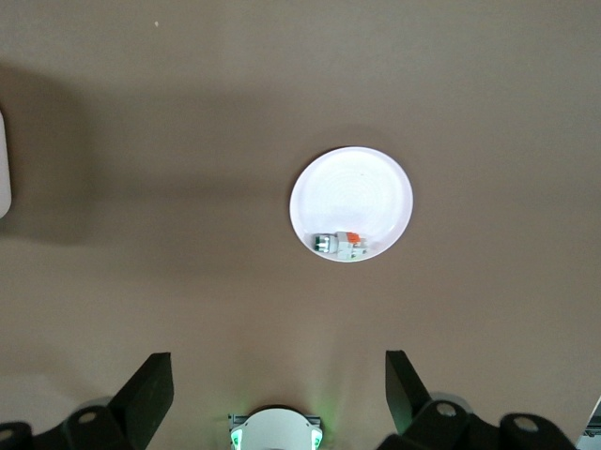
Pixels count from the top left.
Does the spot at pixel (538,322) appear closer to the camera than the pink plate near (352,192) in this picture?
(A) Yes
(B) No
B
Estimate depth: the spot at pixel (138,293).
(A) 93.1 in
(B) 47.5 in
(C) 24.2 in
C
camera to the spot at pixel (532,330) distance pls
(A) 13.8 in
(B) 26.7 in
B
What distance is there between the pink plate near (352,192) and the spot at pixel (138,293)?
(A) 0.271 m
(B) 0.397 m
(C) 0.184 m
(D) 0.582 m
B
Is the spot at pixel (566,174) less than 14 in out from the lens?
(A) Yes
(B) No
B
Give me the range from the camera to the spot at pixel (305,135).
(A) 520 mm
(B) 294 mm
A
